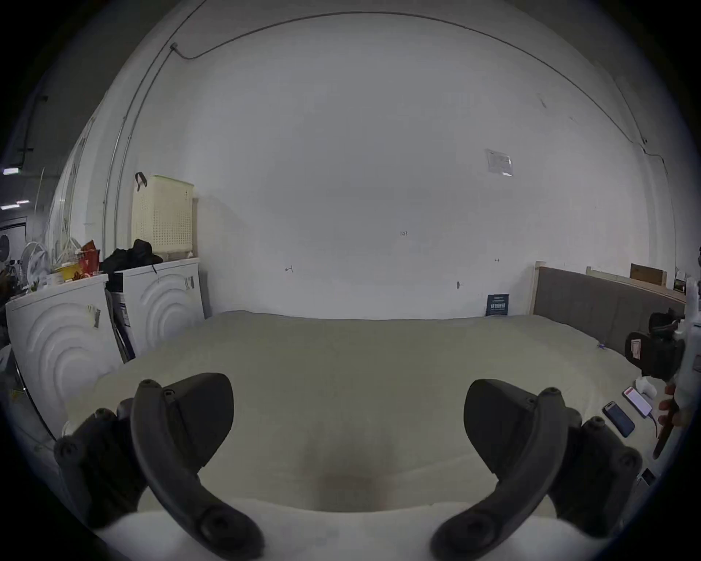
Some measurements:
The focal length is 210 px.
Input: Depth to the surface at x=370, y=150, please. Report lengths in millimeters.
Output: 1010 mm
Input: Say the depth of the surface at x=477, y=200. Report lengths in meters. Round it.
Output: 1.02 m
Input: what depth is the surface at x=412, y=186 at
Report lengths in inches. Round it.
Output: 41 in
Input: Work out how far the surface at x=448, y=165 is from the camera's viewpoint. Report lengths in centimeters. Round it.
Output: 100 cm
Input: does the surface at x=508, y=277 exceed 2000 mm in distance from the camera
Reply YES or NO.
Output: NO
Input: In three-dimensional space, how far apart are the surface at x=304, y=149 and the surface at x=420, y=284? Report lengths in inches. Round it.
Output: 41 in
